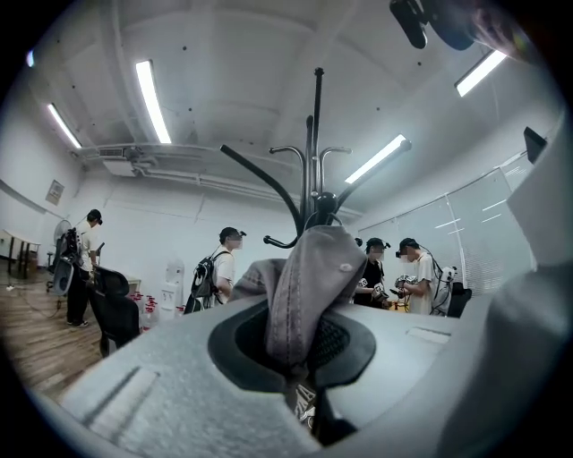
Measured from the camera, the point at (211, 148) is 6.3 ft away.
The camera's distance to the point at (398, 238) comes out to 7.8 ft.
The point at (286, 123) appears at a camera distance of 7.6 ft.
The depth at the point at (203, 131) is 7.5 ft.
Seen from the camera, the point at (199, 247) lies at a depth of 7.9 ft.
Straight-line distance, the point at (199, 247) to the point at (217, 140): 7.9 ft.
Measured from the camera, the point at (217, 140) is 8.5 ft away.
The point at (397, 203) is at a depth of 8.5 ft.
